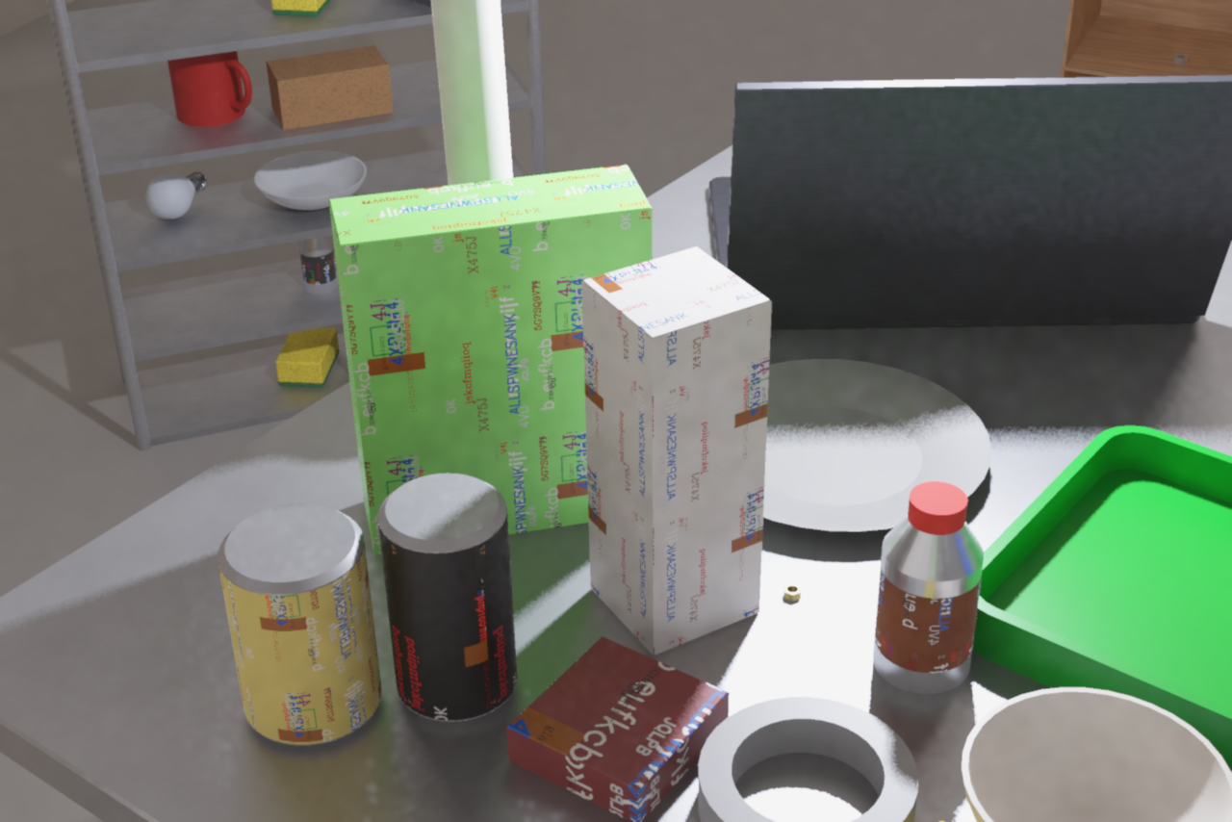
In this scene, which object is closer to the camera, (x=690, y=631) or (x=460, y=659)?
(x=460, y=659)

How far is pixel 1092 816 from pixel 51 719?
54.7 centimetres

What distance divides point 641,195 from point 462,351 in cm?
13.5

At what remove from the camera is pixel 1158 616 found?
996mm

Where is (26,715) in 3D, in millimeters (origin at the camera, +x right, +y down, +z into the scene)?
(-319, 165, 946)

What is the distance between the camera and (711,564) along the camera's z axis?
3.174 feet

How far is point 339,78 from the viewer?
220.3cm

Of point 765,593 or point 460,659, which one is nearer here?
point 460,659

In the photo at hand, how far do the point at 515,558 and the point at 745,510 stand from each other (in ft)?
0.543

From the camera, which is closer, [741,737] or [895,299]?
[741,737]

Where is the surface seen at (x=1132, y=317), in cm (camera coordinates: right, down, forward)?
(37.5, -6.8, 127.1)

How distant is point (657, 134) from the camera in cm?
318.0

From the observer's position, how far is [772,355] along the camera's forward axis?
1.247 m

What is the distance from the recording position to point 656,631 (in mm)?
970

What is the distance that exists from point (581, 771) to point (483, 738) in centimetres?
7.2

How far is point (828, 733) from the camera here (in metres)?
0.903

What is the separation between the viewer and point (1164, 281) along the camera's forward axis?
4.075 feet

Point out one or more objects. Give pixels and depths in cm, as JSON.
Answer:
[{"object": "plate", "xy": [862, 443], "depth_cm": 114.6}, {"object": "can", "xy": [301, 623], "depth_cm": 87.3}]
